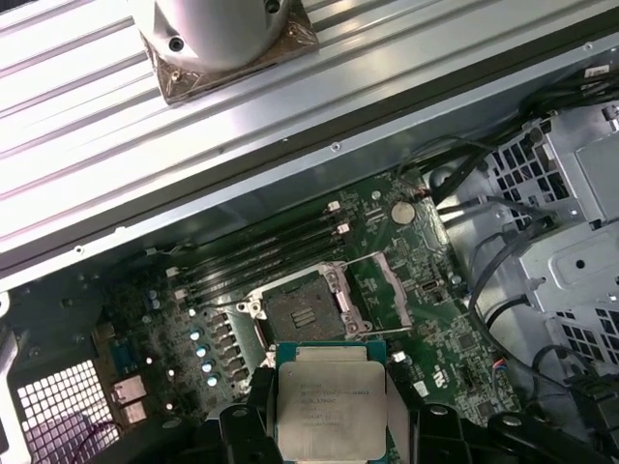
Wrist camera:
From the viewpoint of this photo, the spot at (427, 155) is 34.1 centimetres away.
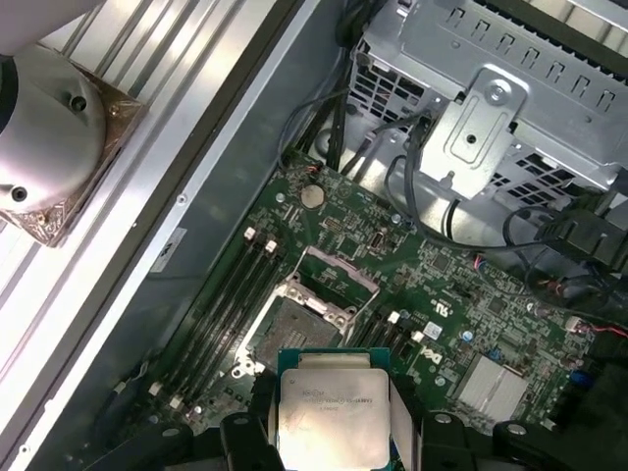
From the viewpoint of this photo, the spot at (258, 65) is 19.1 centimetres away.
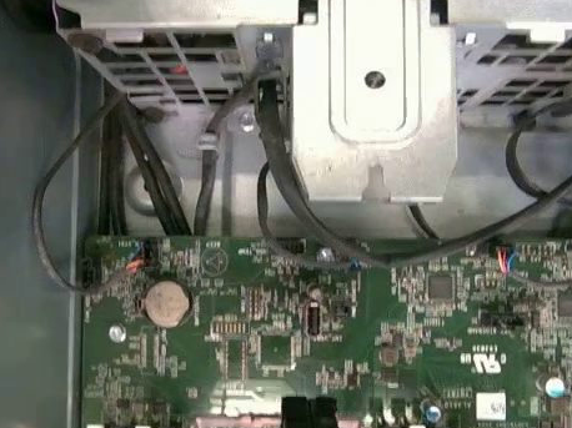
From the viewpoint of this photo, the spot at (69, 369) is 21.4 centimetres away.
